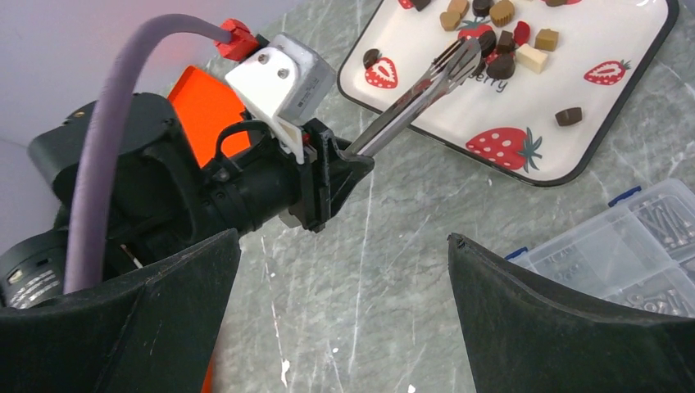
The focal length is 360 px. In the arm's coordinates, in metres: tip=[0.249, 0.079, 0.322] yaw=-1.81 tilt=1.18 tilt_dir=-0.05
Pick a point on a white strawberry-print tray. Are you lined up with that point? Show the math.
White strawberry-print tray: at (624, 49)
Going straight down, the gripper lands at: (461, 272)
Gap right in the picture ≈ 0.202 m
Gap up in the picture ≈ 0.245 m
Picture right, in the arm's axes = (cos(yaw), sin(yaw)) = (cos(-1.81), sin(-1.81)) = (-0.237, -0.972)
Picture up, in the arm's axes = (-sin(yaw), cos(yaw)) = (0.972, -0.237)
Move = gap right × picture right + gap up × picture up = 0.202 × (-0.237, -0.972) + 0.245 × (0.972, -0.237) = (0.190, -0.254) m
New position = tip + move = (0.249, 0.079) + (0.190, -0.254) = (0.439, -0.175) m
Distance to move = √(0.190² + (-0.254)²) = 0.317 m
Lined up (within 0.02 m)? 0.317 ≥ 0.02, so no
